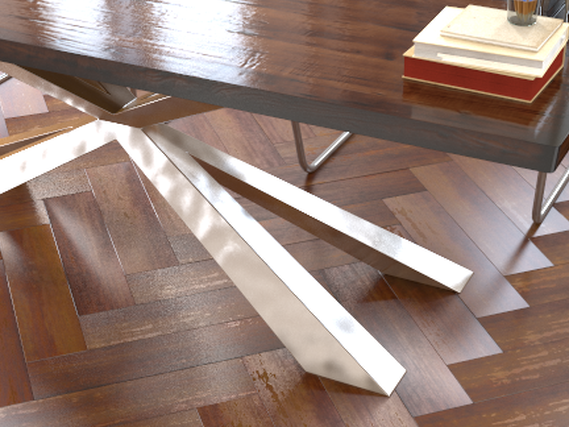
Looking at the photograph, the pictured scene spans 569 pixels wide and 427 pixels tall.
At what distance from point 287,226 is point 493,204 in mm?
541

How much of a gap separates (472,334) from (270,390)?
1.57 ft

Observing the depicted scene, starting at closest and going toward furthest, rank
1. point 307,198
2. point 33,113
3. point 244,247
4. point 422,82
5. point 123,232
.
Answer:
point 422,82
point 244,247
point 307,198
point 123,232
point 33,113

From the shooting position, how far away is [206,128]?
346 cm

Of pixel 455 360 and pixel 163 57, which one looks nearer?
pixel 163 57

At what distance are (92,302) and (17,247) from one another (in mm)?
333

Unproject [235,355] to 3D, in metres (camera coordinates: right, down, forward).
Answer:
(-0.11, 0.30, 2.50)

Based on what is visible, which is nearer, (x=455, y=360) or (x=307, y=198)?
(x=455, y=360)

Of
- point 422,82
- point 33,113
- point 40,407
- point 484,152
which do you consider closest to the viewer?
point 484,152

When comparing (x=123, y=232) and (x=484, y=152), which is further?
(x=123, y=232)

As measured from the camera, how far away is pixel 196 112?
2470 mm

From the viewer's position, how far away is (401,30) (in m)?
2.06

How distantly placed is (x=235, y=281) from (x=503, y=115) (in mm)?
928

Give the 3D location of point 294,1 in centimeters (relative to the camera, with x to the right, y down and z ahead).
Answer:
(2, -39, 220)

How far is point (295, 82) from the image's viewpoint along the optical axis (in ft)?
6.18

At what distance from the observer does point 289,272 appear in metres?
2.51

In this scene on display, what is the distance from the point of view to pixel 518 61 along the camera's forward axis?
1.78m

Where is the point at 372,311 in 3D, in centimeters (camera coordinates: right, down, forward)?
(20, 22, 263)

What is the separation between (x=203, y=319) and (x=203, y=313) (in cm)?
3

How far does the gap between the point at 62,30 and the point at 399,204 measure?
121cm

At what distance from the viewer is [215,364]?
2.47m

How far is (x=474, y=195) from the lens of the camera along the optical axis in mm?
3080

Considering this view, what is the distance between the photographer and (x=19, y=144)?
3.00m
